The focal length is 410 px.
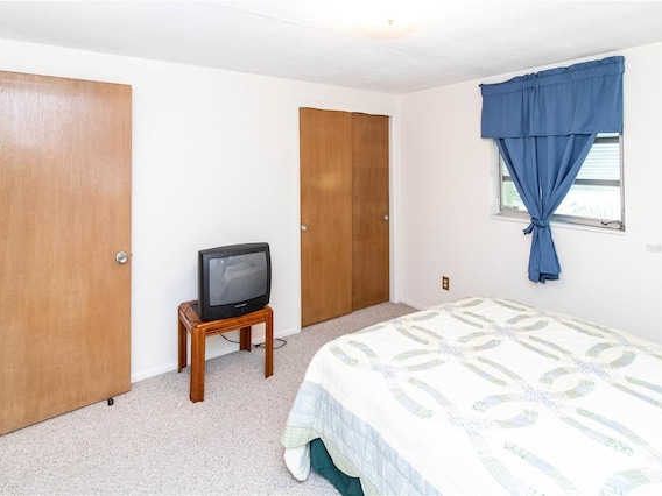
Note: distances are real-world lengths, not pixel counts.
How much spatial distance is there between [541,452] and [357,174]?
10.6ft

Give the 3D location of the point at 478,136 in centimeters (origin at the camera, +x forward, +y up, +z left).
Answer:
(360, 95, -126)

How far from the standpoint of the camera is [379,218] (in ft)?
14.4

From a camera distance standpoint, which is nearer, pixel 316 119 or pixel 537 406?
pixel 537 406

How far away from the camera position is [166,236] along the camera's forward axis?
2.91 meters

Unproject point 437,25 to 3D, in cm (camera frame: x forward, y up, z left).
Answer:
(217, 116, -55)

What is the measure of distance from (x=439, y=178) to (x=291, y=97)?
5.17 feet

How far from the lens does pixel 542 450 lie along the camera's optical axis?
1.23 m

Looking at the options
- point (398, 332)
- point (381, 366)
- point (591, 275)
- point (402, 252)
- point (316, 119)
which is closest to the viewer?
point (381, 366)

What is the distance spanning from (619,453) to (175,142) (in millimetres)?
2876

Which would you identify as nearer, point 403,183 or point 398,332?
point 398,332

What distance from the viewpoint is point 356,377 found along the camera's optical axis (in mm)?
1680

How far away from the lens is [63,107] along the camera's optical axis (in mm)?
2287

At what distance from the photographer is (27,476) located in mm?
1911

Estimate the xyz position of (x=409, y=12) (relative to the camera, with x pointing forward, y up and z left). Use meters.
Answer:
(1.97, 1.11, -0.37)

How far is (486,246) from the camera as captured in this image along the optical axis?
366 centimetres

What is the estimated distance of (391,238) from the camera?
4494mm

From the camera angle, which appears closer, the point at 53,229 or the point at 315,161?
the point at 53,229

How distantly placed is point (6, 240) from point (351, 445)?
81.6 inches

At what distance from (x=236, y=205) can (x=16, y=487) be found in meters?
2.12

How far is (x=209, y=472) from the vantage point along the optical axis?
6.50 feet

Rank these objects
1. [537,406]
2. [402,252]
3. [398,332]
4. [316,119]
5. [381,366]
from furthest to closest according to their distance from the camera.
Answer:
[402,252]
[316,119]
[398,332]
[381,366]
[537,406]

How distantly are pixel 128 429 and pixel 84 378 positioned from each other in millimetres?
459
